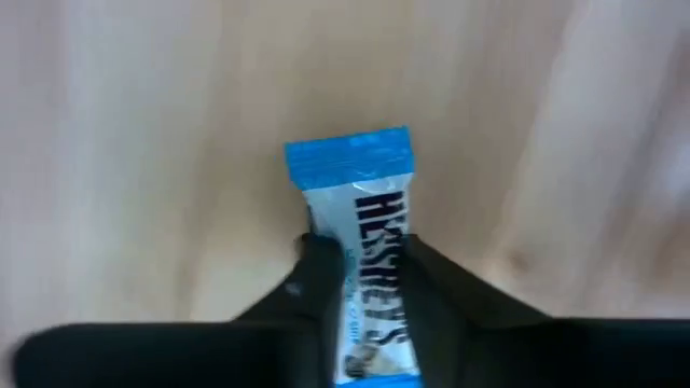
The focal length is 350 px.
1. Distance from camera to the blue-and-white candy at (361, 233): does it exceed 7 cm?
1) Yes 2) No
1) Yes
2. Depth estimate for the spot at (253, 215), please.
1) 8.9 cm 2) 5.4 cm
1) 8.9 cm
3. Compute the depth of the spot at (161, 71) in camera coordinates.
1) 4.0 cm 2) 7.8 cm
2) 7.8 cm
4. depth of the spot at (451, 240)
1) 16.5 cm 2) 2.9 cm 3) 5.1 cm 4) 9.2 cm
4) 9.2 cm
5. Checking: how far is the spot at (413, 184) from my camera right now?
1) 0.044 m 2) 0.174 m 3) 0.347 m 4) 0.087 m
4) 0.087 m
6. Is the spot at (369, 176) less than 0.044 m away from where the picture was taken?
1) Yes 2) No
2) No
